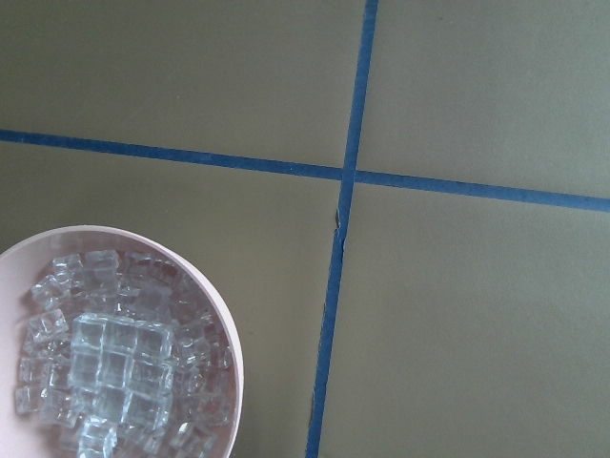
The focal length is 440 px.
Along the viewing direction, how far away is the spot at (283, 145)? 36.7cm
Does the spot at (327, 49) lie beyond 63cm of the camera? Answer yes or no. No
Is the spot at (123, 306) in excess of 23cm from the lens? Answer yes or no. Yes
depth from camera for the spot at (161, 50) 38.0cm
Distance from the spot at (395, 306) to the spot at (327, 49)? 21.9cm
